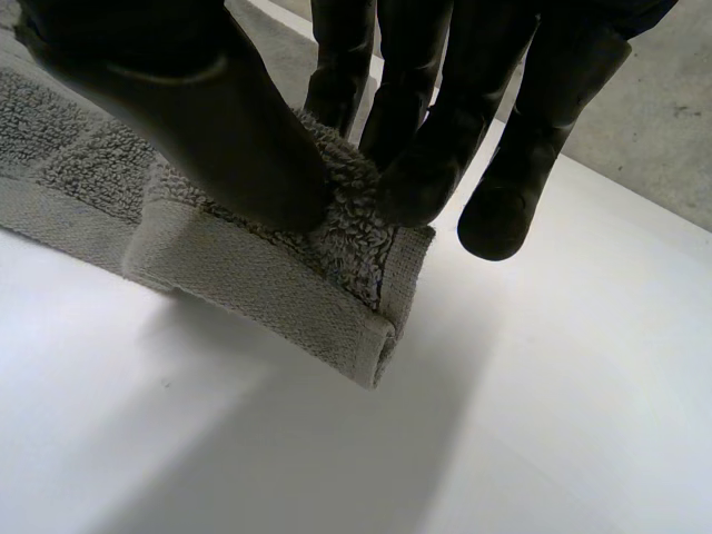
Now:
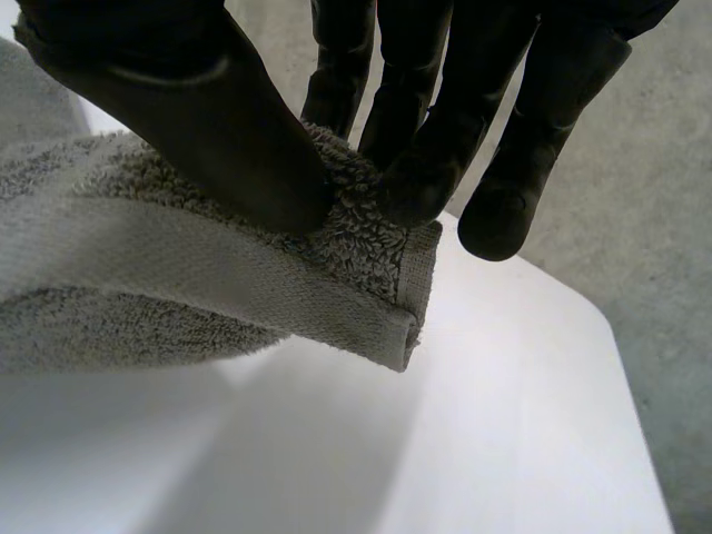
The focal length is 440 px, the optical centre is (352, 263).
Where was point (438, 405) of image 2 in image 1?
[682, 336]
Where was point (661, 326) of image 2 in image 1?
out of view
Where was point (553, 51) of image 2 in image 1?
on the gripper
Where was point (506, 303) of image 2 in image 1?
[705, 264]
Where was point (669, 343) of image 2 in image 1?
out of view
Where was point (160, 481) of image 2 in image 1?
[478, 349]
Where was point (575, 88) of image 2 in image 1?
on the gripper
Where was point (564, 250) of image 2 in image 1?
out of view
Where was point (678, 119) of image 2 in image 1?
out of view
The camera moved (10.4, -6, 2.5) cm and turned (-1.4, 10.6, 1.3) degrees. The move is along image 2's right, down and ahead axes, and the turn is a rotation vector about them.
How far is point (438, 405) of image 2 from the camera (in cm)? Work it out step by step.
In image 1: (682, 336)
Lens distortion: small
With the camera's turn undone = (682, 336) rotated by (1.4, -10.6, -1.3) degrees = (570, 312)
Disparity in x = 570 - 438 = 132 px
Pixels from centre = 570 - 352 = 218 px
Depth = (focal length * move right - pixels from centre * move ahead) / disparity = (440 * 10.4 - 218 * 2.5) / 132 = (4576 - 545) / 132 = 4031 / 132 = 30.5 cm
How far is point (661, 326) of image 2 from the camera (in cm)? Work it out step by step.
In image 1: out of view, so can't triangulate
Estimated depth ~ 57.3 cm
